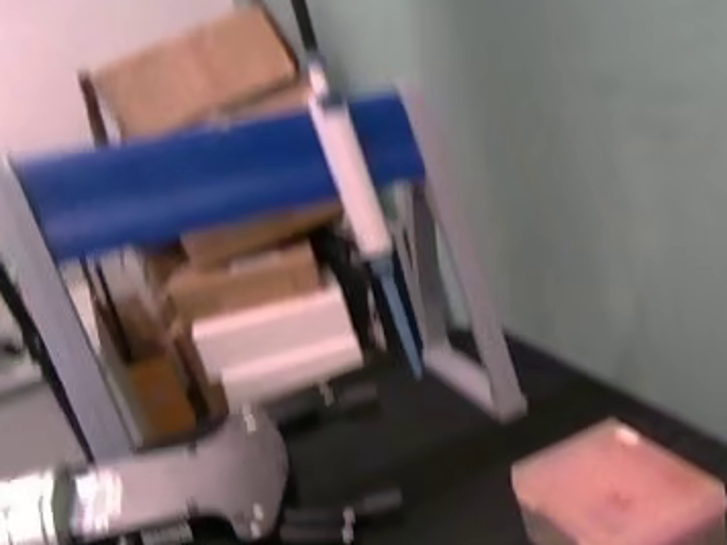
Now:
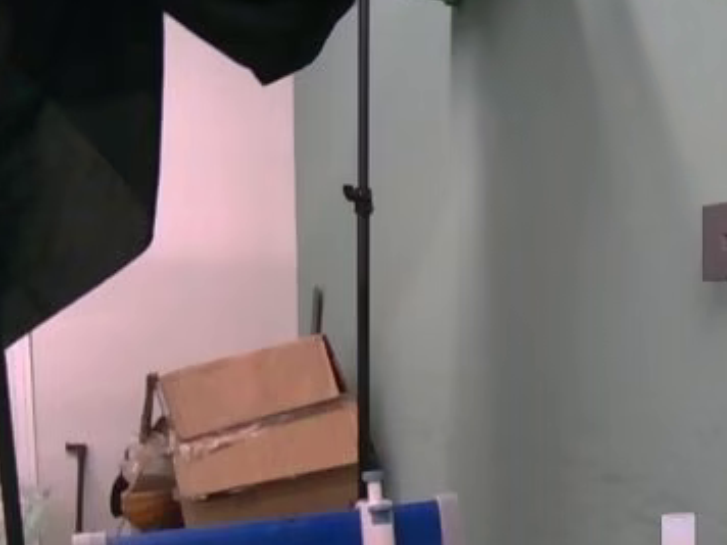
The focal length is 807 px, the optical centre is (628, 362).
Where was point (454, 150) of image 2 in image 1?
out of view
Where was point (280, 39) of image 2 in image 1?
out of view
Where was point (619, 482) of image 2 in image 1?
[613, 87]
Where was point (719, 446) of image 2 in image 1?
[720, 7]
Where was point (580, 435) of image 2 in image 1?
[562, 45]
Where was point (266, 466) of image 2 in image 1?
hidden
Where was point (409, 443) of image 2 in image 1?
hidden
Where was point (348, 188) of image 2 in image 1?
out of view
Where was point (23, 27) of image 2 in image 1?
out of view
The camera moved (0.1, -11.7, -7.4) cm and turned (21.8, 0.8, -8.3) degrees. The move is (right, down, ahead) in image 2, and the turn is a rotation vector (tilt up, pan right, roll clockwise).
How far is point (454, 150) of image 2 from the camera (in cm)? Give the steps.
In image 1: out of view, so can't triangulate
Depth by eye ≈ 154.8 cm
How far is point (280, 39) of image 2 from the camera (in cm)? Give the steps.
In image 1: out of view, so can't triangulate
Depth by eye ≈ 114.1 cm
